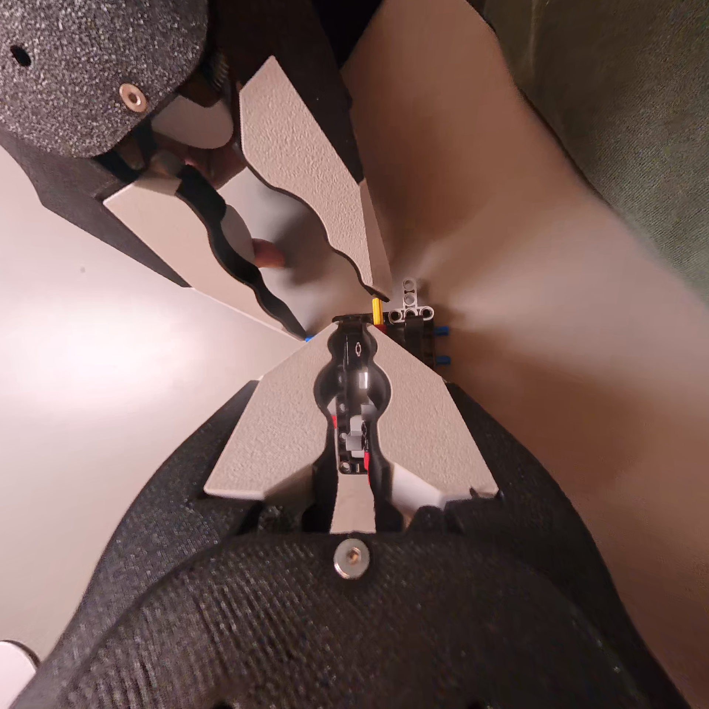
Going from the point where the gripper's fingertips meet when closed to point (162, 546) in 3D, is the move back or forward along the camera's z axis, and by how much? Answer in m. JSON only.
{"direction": "back", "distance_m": 0.098}

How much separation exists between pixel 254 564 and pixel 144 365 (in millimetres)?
193

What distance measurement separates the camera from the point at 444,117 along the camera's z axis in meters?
0.17

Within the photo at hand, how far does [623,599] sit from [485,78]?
0.943 feet

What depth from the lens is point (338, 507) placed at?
6.89 inches

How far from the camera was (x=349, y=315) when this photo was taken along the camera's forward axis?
6.69 inches

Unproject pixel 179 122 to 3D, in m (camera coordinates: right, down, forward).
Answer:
(-0.060, -0.079, 0.101)

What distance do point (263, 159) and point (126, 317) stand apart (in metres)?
0.16

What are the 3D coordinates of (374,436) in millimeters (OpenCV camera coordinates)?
(5, 21, 78)

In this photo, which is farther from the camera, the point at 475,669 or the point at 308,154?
the point at 308,154

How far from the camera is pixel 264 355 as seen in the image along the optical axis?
0.604ft

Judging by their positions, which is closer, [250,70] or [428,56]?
[250,70]

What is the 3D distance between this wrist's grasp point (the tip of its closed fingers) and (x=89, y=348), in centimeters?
18.7

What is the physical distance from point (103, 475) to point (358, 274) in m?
0.21

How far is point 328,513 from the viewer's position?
0.574 ft

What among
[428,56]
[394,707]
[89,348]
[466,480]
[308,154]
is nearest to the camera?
[394,707]

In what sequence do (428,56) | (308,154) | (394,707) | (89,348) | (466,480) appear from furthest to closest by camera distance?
(89,348) > (428,56) > (308,154) > (466,480) > (394,707)

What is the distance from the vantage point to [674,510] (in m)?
0.15

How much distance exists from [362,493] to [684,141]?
21.2cm

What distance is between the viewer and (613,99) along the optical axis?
4.99 inches

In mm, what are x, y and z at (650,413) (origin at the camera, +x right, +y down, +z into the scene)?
(151, 30, 152)

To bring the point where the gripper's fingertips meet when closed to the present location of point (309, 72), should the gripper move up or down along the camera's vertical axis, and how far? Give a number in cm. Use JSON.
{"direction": "up", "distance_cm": 6.4}

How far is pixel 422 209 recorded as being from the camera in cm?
17.1

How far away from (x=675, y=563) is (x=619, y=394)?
8.7 cm

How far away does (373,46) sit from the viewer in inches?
6.94

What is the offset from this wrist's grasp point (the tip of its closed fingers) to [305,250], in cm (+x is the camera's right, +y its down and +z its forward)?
(-3.0, -4.9, 2.9)
